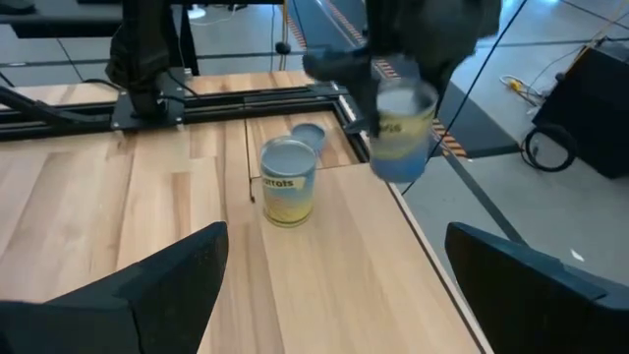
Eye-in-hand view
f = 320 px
What's the minimum gripper opening that fits around the yellow-and-blue-labelled tin at (403, 130)?
0.059 meters.

What is the distance between the camera and the yellow-and-blue-labelled tin at (403, 130)?
0.333 meters.

Figure out the length of the yellow-and-blue-labelled tin at (403, 130).
0.118 meters.

